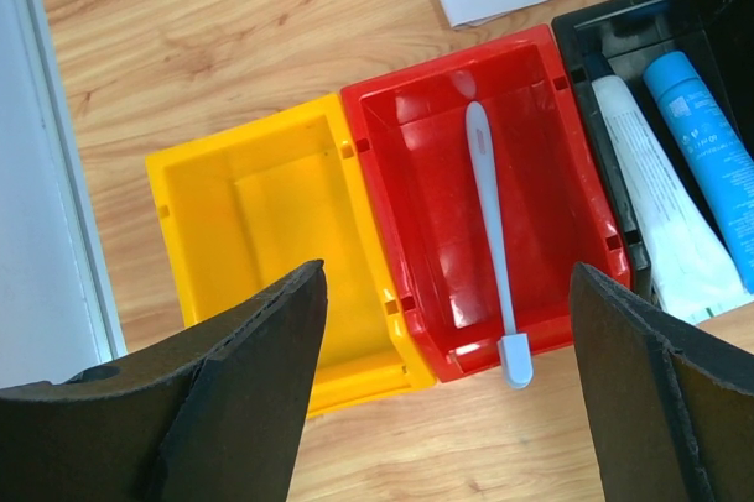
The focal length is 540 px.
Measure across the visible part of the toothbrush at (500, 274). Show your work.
Physical span ≈ 18.0 cm
Endpoints: (469, 103), (521, 387)
Apparent span = √((521 - 469)² + (387 - 103)²) = 289 px
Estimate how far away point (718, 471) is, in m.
0.068
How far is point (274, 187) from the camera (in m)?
0.375
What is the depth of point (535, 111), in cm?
35.4
